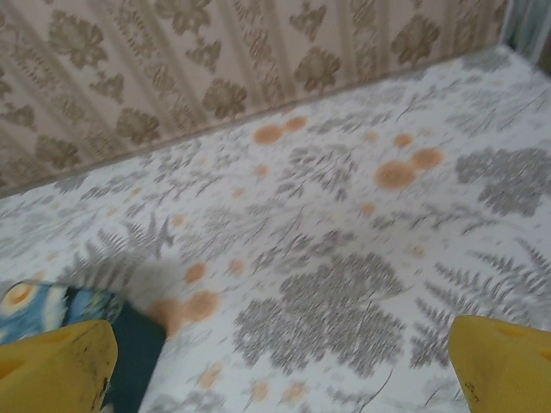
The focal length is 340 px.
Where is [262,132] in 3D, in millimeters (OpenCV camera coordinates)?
(-22, -103, 466)

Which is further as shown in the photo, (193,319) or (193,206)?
(193,206)

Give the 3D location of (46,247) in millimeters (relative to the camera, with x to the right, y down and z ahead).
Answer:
(-302, 53, 433)

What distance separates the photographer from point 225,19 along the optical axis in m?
0.417

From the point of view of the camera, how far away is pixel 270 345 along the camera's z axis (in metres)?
0.286

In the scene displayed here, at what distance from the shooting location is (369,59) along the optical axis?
1.585 ft

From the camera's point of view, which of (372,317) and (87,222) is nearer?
(372,317)

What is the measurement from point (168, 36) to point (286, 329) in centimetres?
37.7

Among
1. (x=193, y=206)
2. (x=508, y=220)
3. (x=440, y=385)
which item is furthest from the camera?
(x=193, y=206)

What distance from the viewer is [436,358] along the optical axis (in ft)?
0.818

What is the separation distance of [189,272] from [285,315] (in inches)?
4.58

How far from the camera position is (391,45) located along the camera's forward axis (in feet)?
1.546

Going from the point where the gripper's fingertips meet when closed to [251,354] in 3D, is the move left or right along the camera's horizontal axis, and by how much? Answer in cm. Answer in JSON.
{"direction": "left", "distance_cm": 2.4}

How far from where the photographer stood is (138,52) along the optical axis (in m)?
0.432

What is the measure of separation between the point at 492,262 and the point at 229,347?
237 millimetres

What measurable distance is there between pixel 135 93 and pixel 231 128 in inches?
5.60

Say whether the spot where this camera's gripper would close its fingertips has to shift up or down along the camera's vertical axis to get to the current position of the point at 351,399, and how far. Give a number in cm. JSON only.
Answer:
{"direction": "down", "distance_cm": 10.8}

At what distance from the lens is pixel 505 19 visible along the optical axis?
1.508ft

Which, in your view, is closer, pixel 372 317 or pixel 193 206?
pixel 372 317

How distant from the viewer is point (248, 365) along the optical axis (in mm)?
281

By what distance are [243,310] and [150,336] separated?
8.4 centimetres

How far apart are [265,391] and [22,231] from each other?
0.418 m

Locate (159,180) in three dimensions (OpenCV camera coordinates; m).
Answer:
(-0.161, -0.035, 0.458)

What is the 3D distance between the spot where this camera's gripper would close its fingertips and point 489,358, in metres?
0.051

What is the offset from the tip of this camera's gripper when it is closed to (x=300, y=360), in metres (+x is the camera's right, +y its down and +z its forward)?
(0.017, 0.090, 0.180)

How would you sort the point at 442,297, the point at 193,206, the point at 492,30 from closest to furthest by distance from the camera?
the point at 442,297, the point at 193,206, the point at 492,30

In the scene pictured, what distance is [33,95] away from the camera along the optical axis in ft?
1.496
